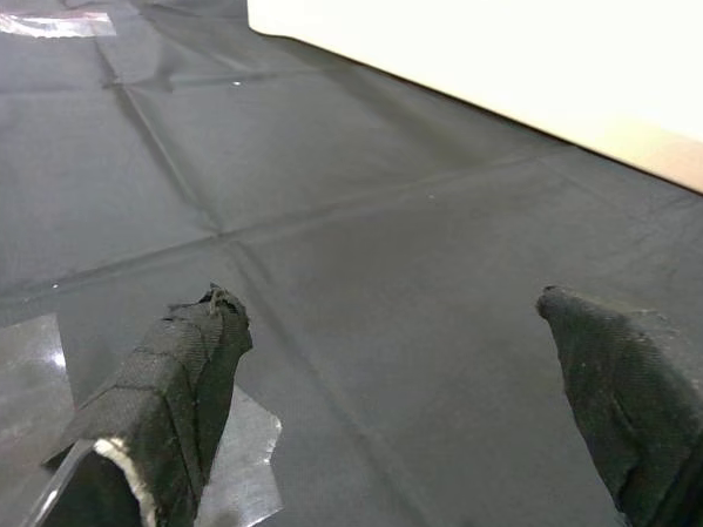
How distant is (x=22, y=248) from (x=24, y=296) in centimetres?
3.0

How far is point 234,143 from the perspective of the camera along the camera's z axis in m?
0.297

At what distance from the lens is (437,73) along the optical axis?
0.416 metres

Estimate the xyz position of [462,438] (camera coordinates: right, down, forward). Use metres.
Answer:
(0.040, 0.062, 0.169)

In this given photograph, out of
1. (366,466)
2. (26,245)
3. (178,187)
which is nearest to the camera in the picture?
(366,466)

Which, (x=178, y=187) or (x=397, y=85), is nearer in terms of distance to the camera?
(x=178, y=187)

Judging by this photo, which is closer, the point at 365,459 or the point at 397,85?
the point at 365,459

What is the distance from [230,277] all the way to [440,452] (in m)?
0.111

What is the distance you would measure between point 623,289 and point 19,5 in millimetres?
538

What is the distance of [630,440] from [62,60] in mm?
418

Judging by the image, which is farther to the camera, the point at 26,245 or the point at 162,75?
the point at 162,75

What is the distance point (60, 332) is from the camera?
17.3 centimetres

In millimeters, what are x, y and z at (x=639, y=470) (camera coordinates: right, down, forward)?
(45, 32, 73)

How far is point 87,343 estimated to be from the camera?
17.1cm

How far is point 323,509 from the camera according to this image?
14.3cm

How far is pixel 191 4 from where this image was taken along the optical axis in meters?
0.511

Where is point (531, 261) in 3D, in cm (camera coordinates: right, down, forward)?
(9.7, -0.1, 25.6)

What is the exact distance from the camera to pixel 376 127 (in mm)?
348

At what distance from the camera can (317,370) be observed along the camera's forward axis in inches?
7.14

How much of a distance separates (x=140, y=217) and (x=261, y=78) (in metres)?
0.203

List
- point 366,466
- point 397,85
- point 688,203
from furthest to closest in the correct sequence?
1. point 397,85
2. point 688,203
3. point 366,466

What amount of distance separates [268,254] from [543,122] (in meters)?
0.275

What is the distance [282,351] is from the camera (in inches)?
7.28
